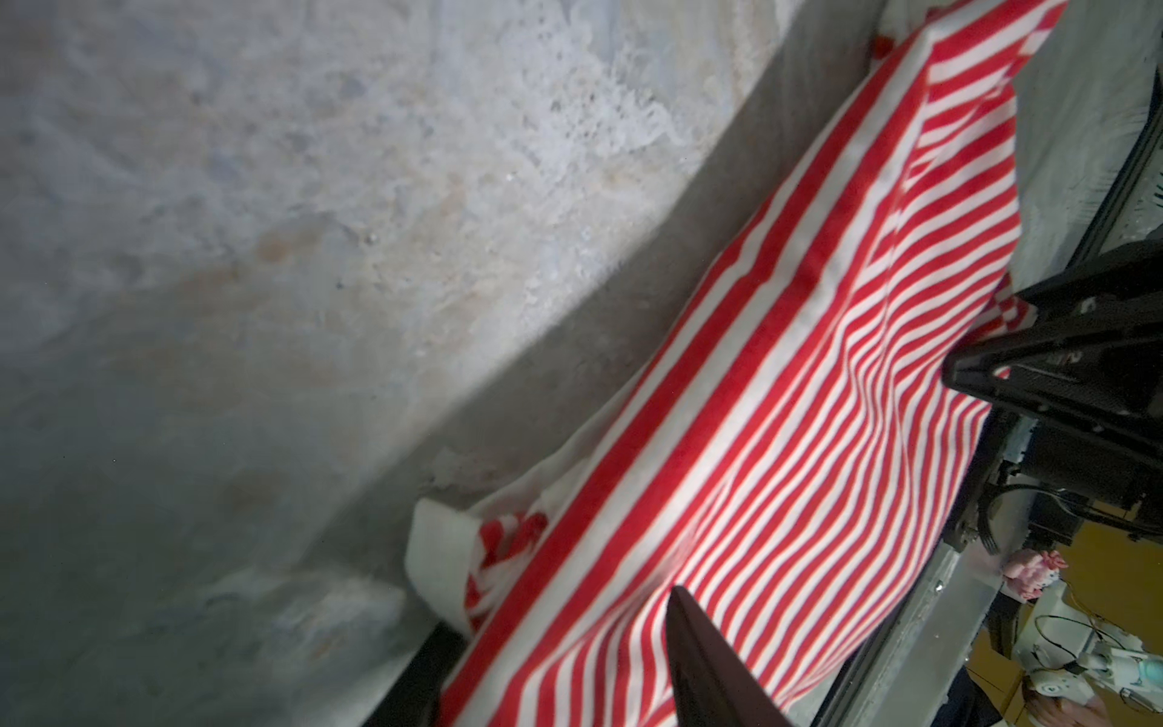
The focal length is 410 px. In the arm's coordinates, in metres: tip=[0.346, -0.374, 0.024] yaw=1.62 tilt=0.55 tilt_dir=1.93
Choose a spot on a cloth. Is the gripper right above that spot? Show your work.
Cloth: at (761, 478)
Going straight down, the gripper lands at: (576, 597)
Gap right in the image ≈ 0.063 m
Gap up in the image ≈ 0.010 m
Image right, in the arm's axes = (cos(yaw), sin(yaw)) = (cos(1.62), sin(1.62)) = (-0.049, 0.999)
Image up, in the arm's axes = (-sin(yaw), cos(yaw)) = (-0.999, -0.049)
Move = gap right × image right + gap up × image up = 0.063 × (-0.049, 0.999) + 0.010 × (-0.999, -0.049) = (-0.013, 0.062) m
New position = tip + move = (0.346, -0.374) + (-0.013, 0.062) = (0.333, -0.312) m
Distance to move = √((-0.013)² + 0.062²) = 0.063 m
Lined up (within 0.02 m)? 0.063 ≥ 0.02, so no
